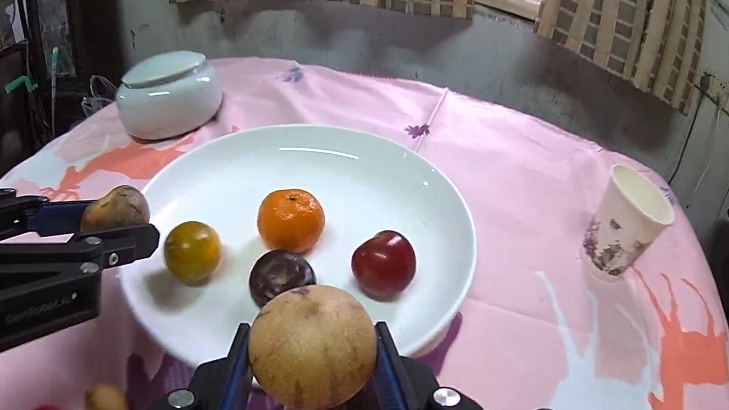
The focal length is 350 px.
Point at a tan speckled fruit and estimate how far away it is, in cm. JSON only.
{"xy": [312, 343], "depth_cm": 9.4}
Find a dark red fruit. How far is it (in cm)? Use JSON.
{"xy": [383, 262], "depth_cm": 19.9}
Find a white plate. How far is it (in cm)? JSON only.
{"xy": [371, 186], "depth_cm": 29.4}
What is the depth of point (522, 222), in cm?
27.0
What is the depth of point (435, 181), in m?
0.267
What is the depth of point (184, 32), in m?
1.008
